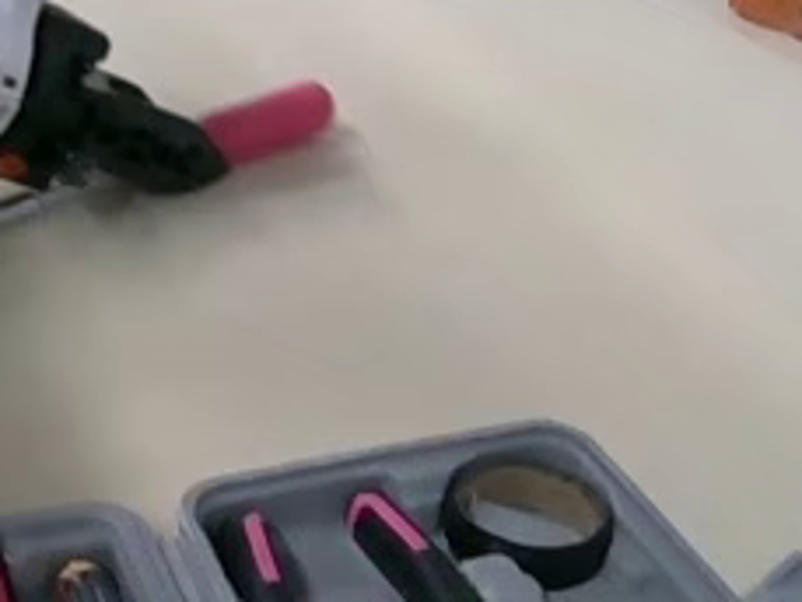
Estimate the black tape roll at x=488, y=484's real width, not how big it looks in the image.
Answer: About 4.2 centimeters, judging by the image.
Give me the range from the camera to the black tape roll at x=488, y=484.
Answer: 35.3 centimeters.
